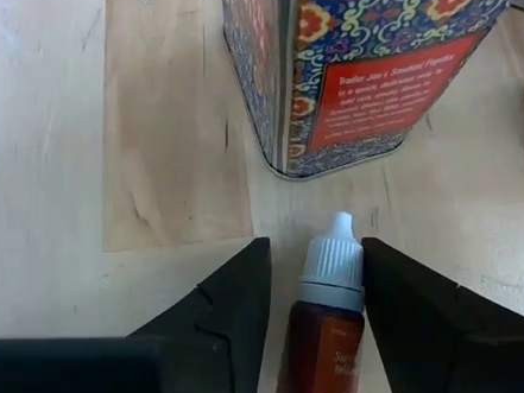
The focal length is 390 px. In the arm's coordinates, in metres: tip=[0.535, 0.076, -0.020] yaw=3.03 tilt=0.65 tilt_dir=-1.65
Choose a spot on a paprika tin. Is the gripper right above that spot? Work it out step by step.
Paprika tin: at (366, 64)
Where the gripper would land: (324, 260)
Gap right in the image ≈ 0.005 m
Gap up in the image ≈ 0.030 m
Image right, in the arm's axes = (cos(yaw), sin(yaw)) = (cos(3.03), sin(3.03)) = (-0.994, 0.111)
Image up, in the arm's axes = (-sin(yaw), cos(yaw)) = (-0.111, -0.994)
Move = gap right · image right + gap up · image up = 0.005 · (-0.994, 0.111) + 0.030 · (-0.111, -0.994) = (-0.008, -0.029) m
Target = tip + move = (0.535, 0.076) + (-0.008, -0.029) = (0.527, 0.047) m
Distance to move = √((-0.008)² + (-0.029)²) = 0.030 m
Lined up (within 0.02 m)? 0.030 ≥ 0.02, so no
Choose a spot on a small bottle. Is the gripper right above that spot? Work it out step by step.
Small bottle: at (320, 315)
Where the gripper would land: (324, 260)
Gap right in the image ≈ -0.002 m
Gap up in the image ≈ -0.014 m
Image right, in the arm's axes = (cos(yaw), sin(yaw)) = (cos(3.03), sin(3.03)) = (-0.994, 0.111)
Image up, in the arm's axes = (-sin(yaw), cos(yaw)) = (-0.111, -0.994)
Move = gap right · image right + gap up · image up = -0.002 · (-0.994, 0.111) + (-0.014) · (-0.111, -0.994) = (0.004, 0.014) m
Target = tip + move = (0.535, 0.076) + (0.004, 0.014) = (0.539, 0.090) m
Distance to move = √(0.004² + 0.014²) = 0.015 m
Lined up (within 0.02 m)? 0.015 < 0.02, so yes
